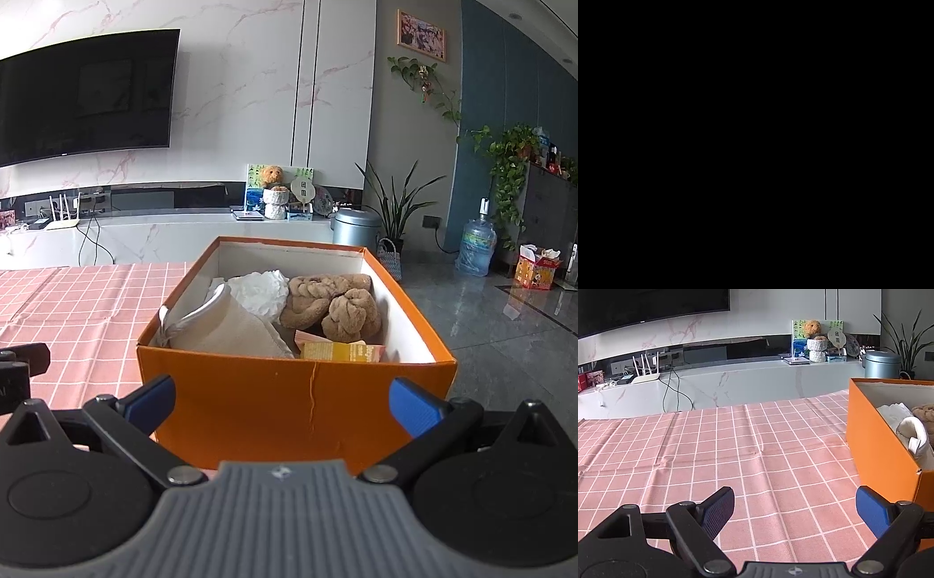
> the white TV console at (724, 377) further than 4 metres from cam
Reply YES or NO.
NO
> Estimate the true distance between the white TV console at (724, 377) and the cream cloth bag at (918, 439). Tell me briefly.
Estimated: 1.480 metres.
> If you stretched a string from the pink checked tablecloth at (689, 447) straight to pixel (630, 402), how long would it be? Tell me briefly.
1.341 metres or so.
